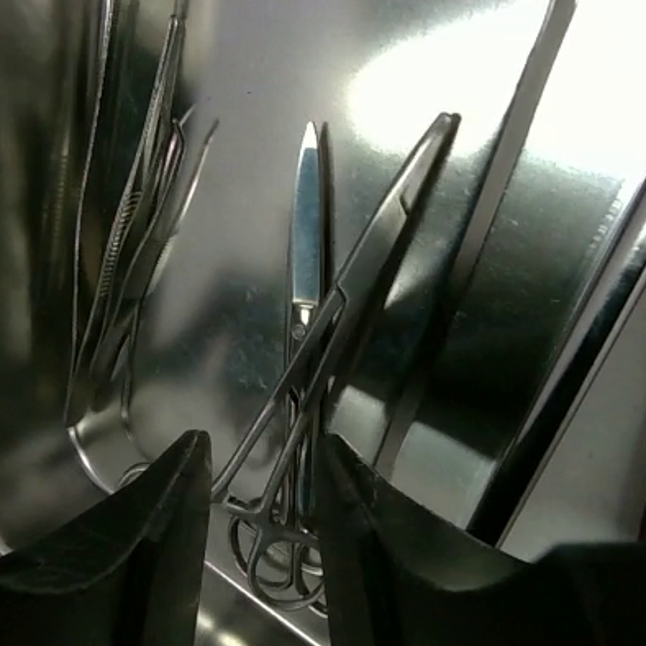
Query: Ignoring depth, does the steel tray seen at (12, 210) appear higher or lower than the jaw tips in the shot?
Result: In the shot, the steel tray seen at (12, 210) appears higher than the jaw tips.
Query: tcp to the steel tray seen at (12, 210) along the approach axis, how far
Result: 77 millimetres more.
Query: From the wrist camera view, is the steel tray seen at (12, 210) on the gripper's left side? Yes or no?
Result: yes
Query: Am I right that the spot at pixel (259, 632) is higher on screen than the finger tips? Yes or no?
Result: No.
